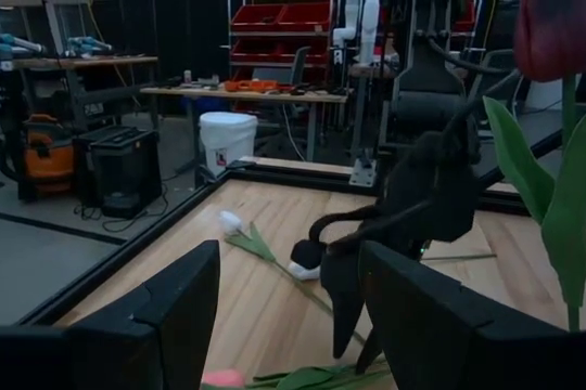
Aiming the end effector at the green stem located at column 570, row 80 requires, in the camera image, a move up.
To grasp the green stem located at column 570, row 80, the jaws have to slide right.
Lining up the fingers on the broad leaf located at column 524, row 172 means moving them 123 mm right and 7 mm up.
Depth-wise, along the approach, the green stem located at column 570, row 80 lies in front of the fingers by 66 mm.
